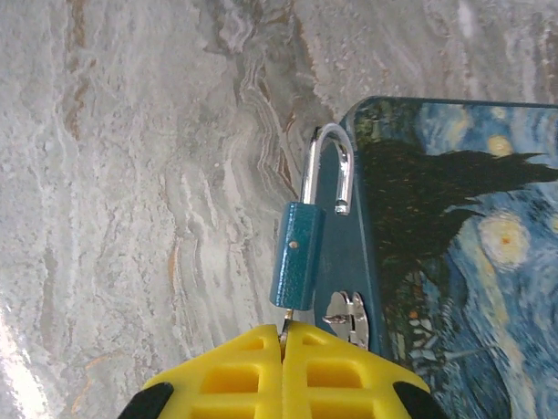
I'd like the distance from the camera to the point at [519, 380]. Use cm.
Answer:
12.7cm.
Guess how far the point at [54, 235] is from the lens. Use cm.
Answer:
17.1cm.
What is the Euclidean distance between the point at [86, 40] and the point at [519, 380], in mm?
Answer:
259mm.
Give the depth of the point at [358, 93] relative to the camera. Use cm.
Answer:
22.9cm.
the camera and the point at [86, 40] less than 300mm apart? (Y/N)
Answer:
Y.
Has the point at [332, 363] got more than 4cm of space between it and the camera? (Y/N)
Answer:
Y.
